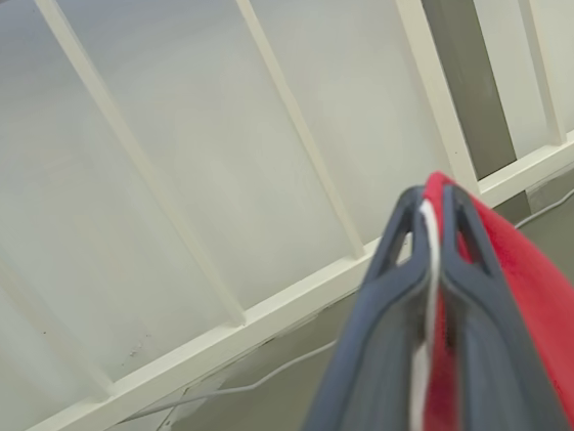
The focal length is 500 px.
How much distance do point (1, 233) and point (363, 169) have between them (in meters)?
0.60

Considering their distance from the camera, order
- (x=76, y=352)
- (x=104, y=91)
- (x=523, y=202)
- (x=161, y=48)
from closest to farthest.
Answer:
(x=104, y=91)
(x=76, y=352)
(x=161, y=48)
(x=523, y=202)

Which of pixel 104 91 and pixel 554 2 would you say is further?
pixel 554 2

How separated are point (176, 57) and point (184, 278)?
1.290 ft

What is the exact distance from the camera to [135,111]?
0.87 meters

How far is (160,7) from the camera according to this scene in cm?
81.8

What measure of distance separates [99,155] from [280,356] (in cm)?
46.7

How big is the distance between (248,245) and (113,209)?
0.23m

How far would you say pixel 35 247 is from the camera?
915mm

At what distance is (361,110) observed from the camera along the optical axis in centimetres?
93.9

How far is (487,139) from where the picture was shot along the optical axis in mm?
957

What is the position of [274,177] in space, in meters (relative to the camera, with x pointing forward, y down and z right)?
(0.954, -0.072, -0.021)

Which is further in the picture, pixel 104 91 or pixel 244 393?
pixel 244 393

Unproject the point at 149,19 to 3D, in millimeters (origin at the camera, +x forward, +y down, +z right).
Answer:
(823, -307, -210)

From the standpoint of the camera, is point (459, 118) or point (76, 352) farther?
point (459, 118)

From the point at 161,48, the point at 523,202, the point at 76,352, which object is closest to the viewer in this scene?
the point at 76,352

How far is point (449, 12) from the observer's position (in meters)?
0.85

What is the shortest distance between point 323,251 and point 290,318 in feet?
0.89

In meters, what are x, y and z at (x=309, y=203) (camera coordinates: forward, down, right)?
(0.980, -0.026, 0.044)

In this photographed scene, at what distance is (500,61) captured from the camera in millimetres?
909

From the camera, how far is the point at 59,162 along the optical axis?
0.88 metres

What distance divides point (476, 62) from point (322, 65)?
0.972 feet

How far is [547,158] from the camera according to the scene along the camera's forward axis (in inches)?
30.46
